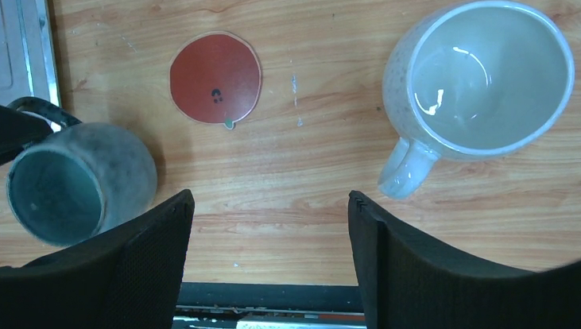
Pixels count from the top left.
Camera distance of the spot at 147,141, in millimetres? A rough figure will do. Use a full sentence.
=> In camera coordinates, the spot at 147,141 has a depth of 323mm.
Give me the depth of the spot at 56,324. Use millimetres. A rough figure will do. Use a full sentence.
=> The range from the camera to the spot at 56,324 is 60mm.
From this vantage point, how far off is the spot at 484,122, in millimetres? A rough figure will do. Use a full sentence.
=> The distance between the camera and the spot at 484,122 comes out to 237mm.
